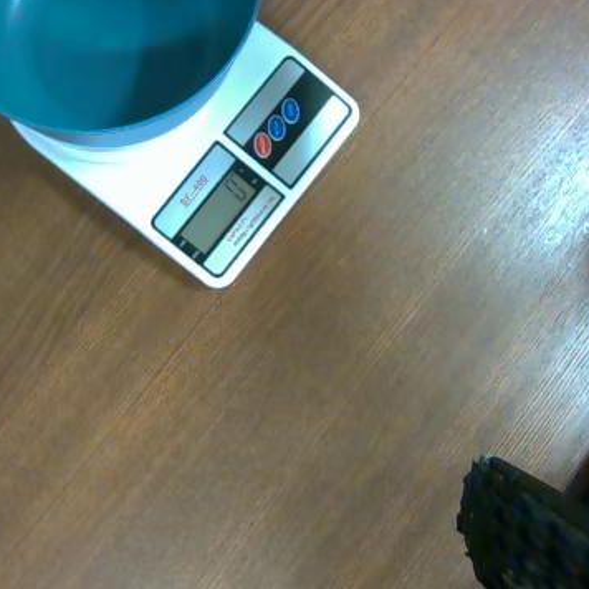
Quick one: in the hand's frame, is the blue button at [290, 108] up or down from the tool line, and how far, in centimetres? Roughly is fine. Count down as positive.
-3
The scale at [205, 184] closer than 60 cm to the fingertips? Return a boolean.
True
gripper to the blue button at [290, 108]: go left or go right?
right
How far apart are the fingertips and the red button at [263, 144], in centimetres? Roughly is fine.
27
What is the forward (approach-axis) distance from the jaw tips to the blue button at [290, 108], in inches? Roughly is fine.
11
